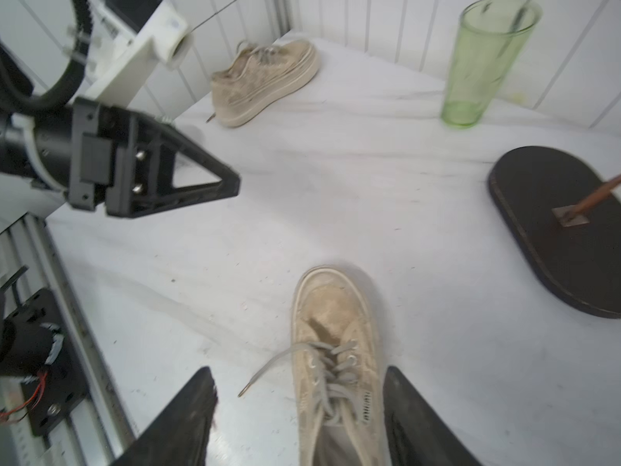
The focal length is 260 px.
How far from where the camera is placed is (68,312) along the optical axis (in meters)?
0.37

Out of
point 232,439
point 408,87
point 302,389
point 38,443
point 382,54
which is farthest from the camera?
point 382,54

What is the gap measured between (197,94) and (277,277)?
494 mm

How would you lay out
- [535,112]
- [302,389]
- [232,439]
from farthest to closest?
1. [535,112]
2. [232,439]
3. [302,389]

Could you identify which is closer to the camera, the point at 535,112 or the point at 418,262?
the point at 418,262

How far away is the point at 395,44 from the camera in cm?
54.3

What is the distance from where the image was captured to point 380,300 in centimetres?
32.6

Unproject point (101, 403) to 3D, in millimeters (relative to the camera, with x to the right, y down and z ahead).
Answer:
(-265, 201, 317)

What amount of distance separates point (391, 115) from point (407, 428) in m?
0.48

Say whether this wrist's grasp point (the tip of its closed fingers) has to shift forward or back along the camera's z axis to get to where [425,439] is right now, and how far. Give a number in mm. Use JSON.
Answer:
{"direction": "back", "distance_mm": 28}

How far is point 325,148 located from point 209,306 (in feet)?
1.00

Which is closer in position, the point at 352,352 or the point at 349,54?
the point at 352,352

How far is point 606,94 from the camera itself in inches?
15.24

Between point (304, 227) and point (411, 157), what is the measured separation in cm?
20.1

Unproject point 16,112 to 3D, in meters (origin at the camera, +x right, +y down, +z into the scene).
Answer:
(-0.180, -0.069, 0.150)

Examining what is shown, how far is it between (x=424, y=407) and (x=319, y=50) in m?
0.69

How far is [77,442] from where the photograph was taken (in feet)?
1.00

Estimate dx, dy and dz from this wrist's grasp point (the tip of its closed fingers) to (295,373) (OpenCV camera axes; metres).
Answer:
(-0.012, 0.082, 0.169)

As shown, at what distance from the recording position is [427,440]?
67mm

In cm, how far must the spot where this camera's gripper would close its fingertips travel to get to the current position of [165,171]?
15.7

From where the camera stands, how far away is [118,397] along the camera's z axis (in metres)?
0.32

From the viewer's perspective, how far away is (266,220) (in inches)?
16.08

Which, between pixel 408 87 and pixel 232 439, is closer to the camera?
pixel 232 439

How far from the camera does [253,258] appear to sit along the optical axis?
38.1cm

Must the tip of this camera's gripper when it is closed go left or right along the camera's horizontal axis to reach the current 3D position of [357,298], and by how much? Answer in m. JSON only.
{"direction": "right", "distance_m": 0.056}

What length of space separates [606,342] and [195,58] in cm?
77.5

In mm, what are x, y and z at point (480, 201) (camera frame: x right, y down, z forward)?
(231, -40, 368)
